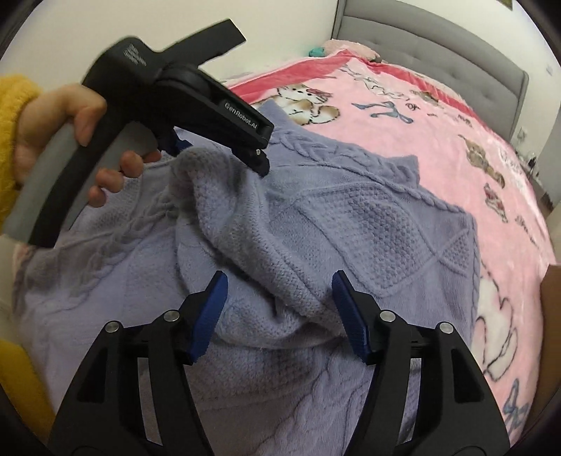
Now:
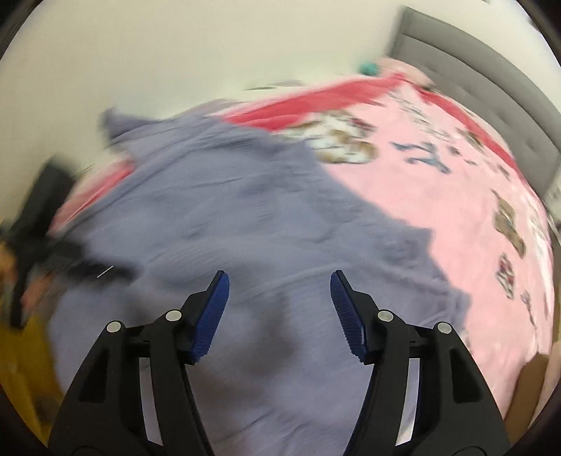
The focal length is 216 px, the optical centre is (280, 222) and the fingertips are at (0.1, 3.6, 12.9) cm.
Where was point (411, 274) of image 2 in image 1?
[411, 189]
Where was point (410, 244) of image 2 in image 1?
[400, 170]
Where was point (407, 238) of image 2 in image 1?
[396, 165]
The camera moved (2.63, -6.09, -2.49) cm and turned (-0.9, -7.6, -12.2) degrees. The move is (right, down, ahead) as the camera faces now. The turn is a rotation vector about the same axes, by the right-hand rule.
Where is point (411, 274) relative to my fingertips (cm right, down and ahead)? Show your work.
Same point in image 1: (411, 189)
Lens distortion: too large to triangulate
Depth by eye ≈ 21.6 cm
Right of the camera ≈ 15.4 cm
Down from the camera ≈ 6.1 cm
Offset = (right, down, depth) − fingertips = (15.4, 6.1, 21.6) − (0.1, 3.6, 12.9) = (15.3, 2.5, 8.7) cm
Between the fingers? no
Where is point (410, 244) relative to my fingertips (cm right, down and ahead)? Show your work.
Same point in image 1: (400, 170)
Lens distortion: too large to triangulate
Depth by eye ≈ 24.2 cm
Right of the camera ≈ 16.9 cm
Down from the camera ≈ 2.8 cm
Offset = (right, down, depth) − fingertips = (16.9, 2.8, 24.2) − (0.1, 3.6, 12.9) = (16.8, -0.8, 11.3) cm
Between the fingers? no
